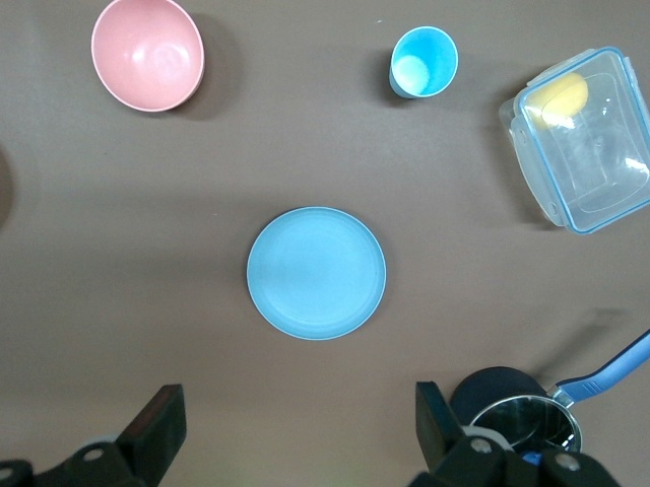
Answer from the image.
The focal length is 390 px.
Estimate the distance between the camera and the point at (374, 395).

0.632 m

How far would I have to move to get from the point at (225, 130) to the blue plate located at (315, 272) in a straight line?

0.240 m

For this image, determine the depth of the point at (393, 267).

0.590 m

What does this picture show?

A robot gripper is above a plain grey-brown surface with a pink bowl, a blue cup, a blue plate, a clear lidded container with something yellow inside, and a small pot with a blue handle.

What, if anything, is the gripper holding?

The gripper isn't holding anything between its fingers.

